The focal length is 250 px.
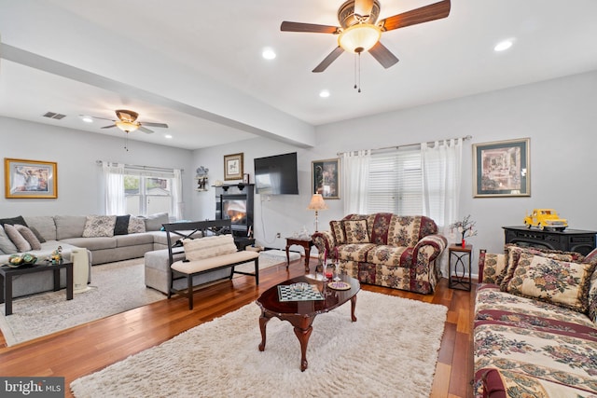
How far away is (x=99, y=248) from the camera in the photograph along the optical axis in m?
4.84

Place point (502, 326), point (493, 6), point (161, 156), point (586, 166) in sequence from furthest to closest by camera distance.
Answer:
point (161, 156), point (586, 166), point (493, 6), point (502, 326)

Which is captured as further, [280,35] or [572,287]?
[280,35]

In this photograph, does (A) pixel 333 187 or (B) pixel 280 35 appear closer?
(B) pixel 280 35

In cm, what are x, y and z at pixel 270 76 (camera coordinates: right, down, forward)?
(-37, -157, 323)

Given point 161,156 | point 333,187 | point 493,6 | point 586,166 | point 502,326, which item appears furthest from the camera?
point 161,156

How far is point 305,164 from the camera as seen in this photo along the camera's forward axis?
5.55 metres

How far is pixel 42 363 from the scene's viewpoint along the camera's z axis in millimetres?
1873

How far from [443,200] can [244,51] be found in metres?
3.55

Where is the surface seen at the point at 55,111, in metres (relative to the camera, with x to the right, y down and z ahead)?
(-4.26, -1.54, 4.39)

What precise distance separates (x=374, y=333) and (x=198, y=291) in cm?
231

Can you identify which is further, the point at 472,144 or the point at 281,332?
the point at 472,144

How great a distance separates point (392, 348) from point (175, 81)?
136 inches

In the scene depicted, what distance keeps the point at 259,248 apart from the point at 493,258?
4687 mm

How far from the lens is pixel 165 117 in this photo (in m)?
4.78

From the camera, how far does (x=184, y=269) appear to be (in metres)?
2.87

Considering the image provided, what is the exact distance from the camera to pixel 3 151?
4672 mm

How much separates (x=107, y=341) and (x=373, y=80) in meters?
4.05

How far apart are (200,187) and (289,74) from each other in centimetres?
533

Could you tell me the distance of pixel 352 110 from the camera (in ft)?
14.8

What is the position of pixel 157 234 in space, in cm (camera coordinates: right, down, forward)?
(-318, 80, 564)

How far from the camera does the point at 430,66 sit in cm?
299

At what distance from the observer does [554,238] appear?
9.37ft
